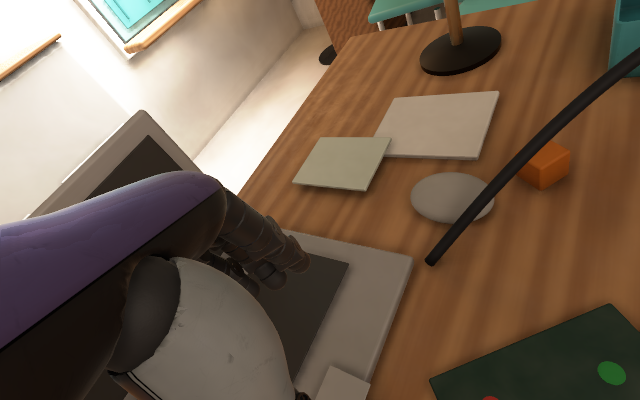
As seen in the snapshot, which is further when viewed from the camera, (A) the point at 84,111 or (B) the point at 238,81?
(B) the point at 238,81

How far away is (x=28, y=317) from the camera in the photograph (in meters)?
0.079

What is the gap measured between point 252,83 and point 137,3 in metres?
1.078

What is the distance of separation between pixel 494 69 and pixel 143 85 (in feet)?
7.683

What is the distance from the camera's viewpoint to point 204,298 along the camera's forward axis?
0.122 meters

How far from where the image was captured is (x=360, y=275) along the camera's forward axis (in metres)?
0.531

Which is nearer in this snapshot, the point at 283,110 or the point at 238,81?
the point at 283,110

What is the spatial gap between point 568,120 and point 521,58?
1.313 ft

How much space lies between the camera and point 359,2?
2.311 metres

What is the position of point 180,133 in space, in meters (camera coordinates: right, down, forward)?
(-1.054, -0.503, 2.652)

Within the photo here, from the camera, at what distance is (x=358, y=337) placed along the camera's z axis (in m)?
0.471

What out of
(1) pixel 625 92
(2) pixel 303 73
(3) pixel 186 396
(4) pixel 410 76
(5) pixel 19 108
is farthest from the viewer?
(2) pixel 303 73

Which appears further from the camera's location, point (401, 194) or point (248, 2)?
point (248, 2)

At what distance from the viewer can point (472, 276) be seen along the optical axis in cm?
47.8

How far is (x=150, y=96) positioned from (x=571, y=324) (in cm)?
266.1

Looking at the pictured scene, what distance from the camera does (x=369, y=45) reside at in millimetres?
1047

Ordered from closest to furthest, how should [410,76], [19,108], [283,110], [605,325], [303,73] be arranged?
[605,325], [410,76], [19,108], [283,110], [303,73]

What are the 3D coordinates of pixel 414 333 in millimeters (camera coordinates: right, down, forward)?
(124, 176, 462)

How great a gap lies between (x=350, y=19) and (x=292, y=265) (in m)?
2.500

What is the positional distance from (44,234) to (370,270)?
469mm

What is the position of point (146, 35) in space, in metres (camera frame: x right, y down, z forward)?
(-1.005, -0.953, 2.032)

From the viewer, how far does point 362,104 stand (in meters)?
0.860

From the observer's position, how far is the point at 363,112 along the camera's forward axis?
32.93 inches
